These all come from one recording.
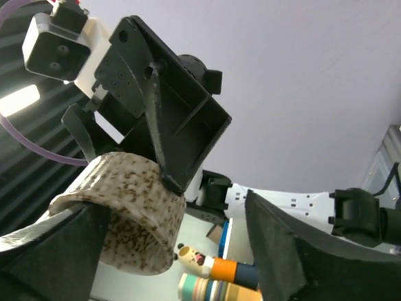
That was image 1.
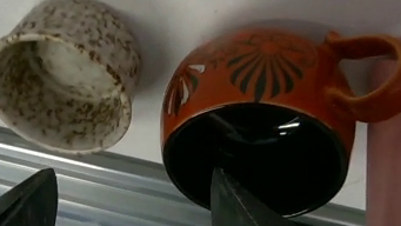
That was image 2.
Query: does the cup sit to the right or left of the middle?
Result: Left
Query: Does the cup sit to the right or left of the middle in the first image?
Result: Left
